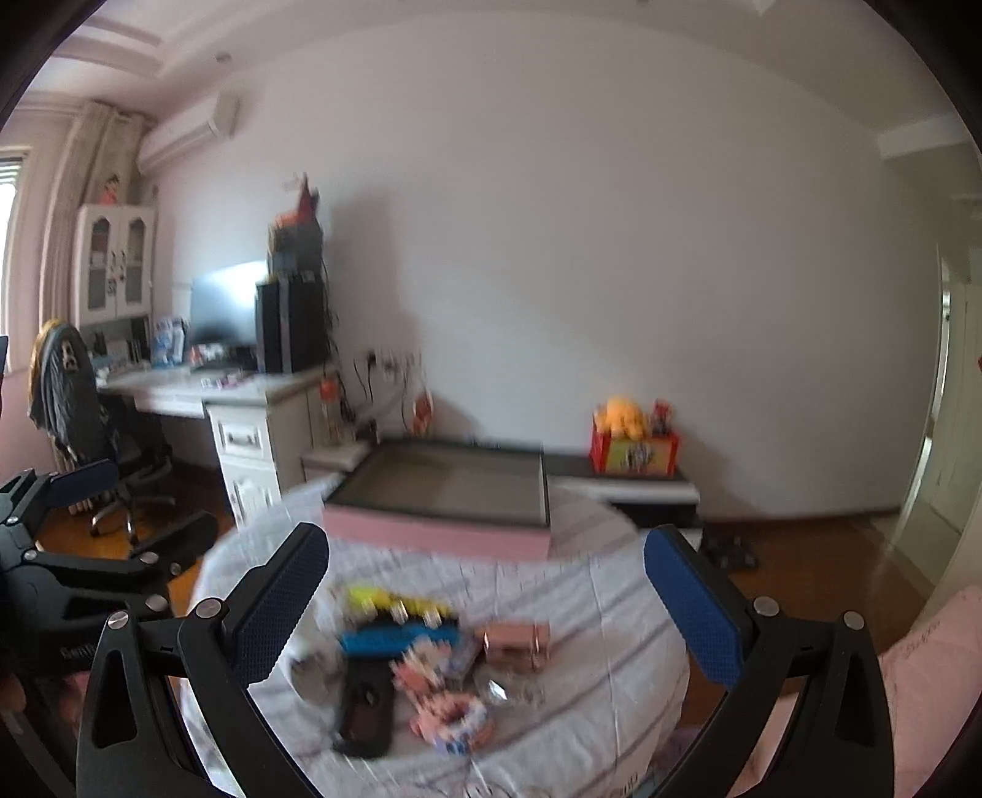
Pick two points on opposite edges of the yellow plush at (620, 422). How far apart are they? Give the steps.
Real size ≈ 14.8 cm
Opposite edges: (618, 437), (624, 397)
Apparent size = sqrt((624 - 618)^2 + (437 - 397)^2) = 40 px
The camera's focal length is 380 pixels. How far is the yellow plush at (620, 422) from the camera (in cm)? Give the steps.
Depth = focal length * real size / apparent size = 380 * 14.8 / 40 = 140.6 cm
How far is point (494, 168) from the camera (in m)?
1.295
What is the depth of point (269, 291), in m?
1.165
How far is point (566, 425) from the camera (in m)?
1.562
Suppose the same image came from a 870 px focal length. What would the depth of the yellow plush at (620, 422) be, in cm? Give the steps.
Depth = focal length * real size / apparent size = 870 * 14.8 / 40 = 321.9 cm
